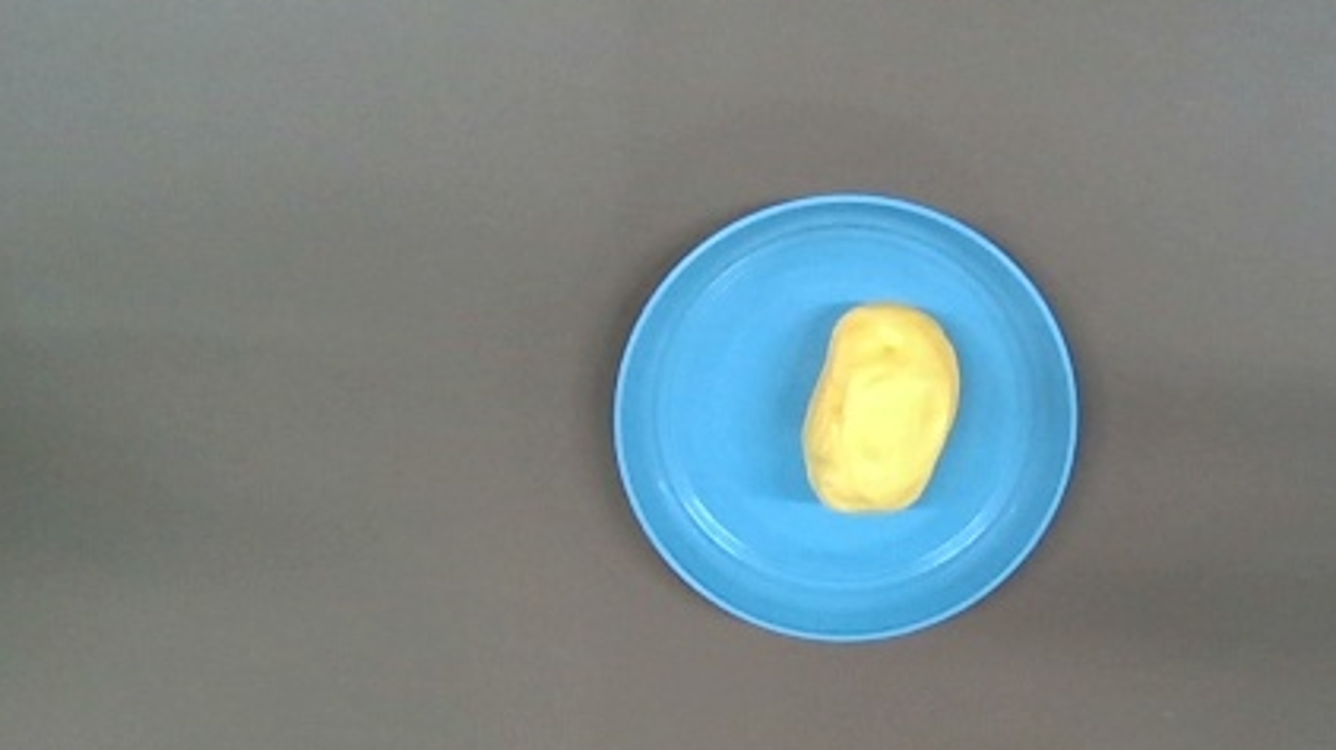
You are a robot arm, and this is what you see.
If a slot were just wide enough for the blue plate at [723, 356] to pass through, could the potato pass through it too? yes
Which one would leave less free room on a small plate if set down on it, the blue plate at [723, 356] or the potato? the blue plate
If the potato were slid sideways to the farther side edge of the photo, which edge would it reach, left or right? left
